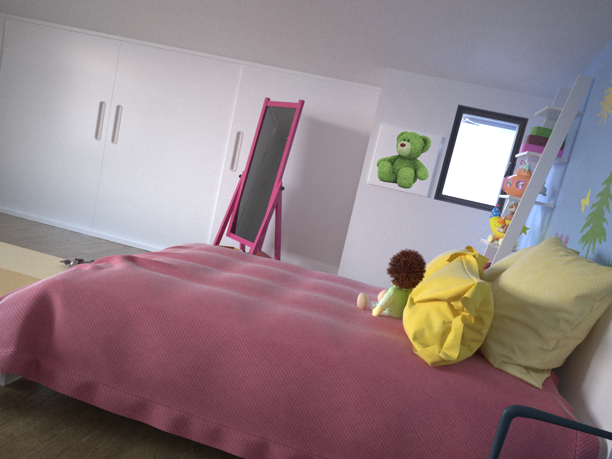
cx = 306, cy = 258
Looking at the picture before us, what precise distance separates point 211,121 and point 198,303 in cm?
293

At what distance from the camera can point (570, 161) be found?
3.02 metres

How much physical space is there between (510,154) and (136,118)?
122 inches

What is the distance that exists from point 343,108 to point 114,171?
2.11m

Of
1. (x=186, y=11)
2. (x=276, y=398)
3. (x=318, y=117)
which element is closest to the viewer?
(x=276, y=398)

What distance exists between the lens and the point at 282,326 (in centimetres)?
190

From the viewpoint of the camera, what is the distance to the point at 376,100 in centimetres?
422

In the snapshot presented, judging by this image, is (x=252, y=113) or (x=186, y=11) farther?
(x=252, y=113)

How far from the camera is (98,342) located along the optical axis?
1.80 m

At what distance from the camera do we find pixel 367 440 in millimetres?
1651

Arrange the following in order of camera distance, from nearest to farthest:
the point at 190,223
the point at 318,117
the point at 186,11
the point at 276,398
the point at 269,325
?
the point at 276,398
the point at 269,325
the point at 186,11
the point at 318,117
the point at 190,223

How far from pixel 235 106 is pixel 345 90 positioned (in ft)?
3.07

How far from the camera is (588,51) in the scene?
9.80 feet

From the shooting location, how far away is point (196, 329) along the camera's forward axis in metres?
1.82

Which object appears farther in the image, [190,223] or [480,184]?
[190,223]

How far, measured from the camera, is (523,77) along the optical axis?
346 centimetres

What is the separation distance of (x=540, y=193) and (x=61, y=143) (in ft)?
13.2

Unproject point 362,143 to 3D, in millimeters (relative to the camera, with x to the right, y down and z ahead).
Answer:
(457, -931, 4286)

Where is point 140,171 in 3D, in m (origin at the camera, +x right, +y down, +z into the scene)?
(-1.47, -0.77, 4.69)

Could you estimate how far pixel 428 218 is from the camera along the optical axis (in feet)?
12.8

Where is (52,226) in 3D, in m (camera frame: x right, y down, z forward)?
(-2.33, -0.30, 4.87)

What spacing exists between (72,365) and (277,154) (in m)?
2.49

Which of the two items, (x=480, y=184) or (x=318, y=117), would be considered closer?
(x=480, y=184)
